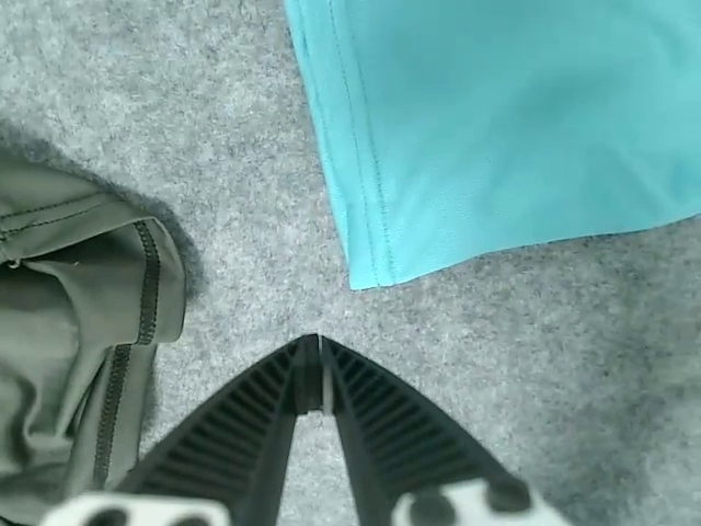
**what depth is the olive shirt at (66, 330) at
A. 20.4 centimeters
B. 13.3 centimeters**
A

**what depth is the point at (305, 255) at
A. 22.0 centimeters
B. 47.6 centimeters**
A

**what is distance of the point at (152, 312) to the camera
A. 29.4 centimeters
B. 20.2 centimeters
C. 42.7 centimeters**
B

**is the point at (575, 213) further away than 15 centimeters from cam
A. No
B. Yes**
B

